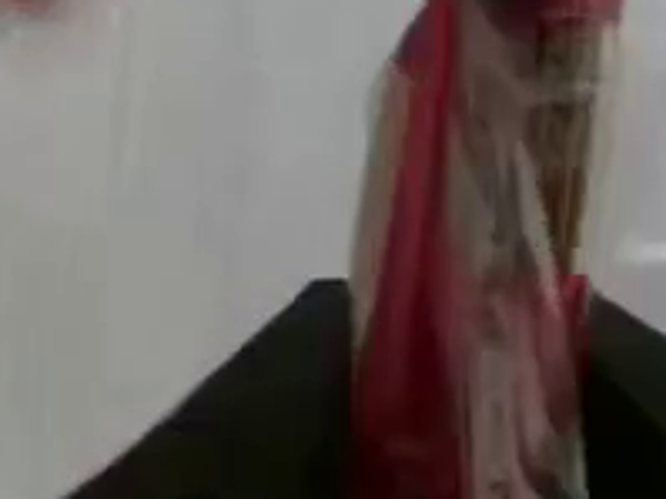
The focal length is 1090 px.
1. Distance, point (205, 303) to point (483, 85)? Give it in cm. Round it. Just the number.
20
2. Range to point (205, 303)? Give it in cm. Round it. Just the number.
29
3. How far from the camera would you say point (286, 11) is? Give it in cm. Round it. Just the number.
29
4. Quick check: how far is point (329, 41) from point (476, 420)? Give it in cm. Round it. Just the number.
21
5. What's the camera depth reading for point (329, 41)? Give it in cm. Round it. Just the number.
28
